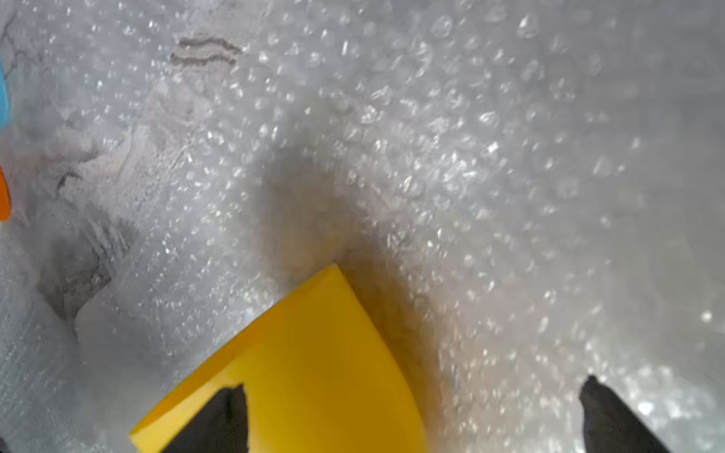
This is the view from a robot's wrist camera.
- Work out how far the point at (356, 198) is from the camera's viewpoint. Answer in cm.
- about 18.4 centimetres
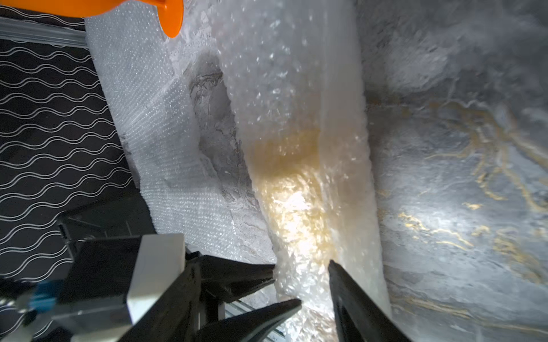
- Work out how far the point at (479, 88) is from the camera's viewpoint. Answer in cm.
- about 11.6 centimetres
